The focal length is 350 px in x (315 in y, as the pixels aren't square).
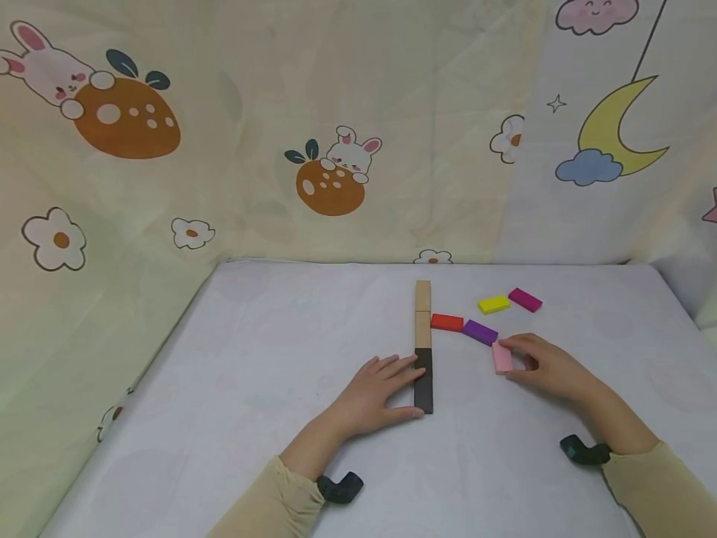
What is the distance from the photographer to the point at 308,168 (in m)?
0.631

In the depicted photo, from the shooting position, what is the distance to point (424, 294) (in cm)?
70.4

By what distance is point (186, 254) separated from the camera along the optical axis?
75.8 cm

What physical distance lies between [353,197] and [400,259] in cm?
21.1

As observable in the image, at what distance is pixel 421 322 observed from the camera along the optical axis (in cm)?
65.5

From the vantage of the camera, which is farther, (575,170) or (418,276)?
(418,276)

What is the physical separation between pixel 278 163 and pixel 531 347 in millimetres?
559

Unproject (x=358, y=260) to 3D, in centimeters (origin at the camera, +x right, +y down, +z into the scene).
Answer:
(0.2, -2.0, 80.9)

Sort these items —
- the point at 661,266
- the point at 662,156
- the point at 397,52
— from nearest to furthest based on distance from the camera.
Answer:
the point at 397,52 → the point at 662,156 → the point at 661,266

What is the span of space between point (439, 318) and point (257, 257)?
46.0cm

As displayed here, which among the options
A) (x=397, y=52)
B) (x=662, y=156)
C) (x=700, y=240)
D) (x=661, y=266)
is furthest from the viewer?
(x=661, y=266)

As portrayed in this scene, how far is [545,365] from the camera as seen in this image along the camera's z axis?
1.626 ft

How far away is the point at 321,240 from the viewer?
0.768 m

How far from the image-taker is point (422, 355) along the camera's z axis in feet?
2.000

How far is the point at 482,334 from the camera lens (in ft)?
2.023

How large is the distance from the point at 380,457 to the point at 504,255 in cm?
51.8

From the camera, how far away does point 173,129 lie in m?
0.582

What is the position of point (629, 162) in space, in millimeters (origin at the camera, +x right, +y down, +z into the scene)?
(460, -202, 540)

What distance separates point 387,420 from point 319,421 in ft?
0.324

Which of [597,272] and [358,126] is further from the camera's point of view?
[597,272]

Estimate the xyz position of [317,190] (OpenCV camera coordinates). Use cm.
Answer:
(-7.3, -16.1, 66.2)

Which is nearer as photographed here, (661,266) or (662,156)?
(662,156)

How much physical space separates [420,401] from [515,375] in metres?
0.162
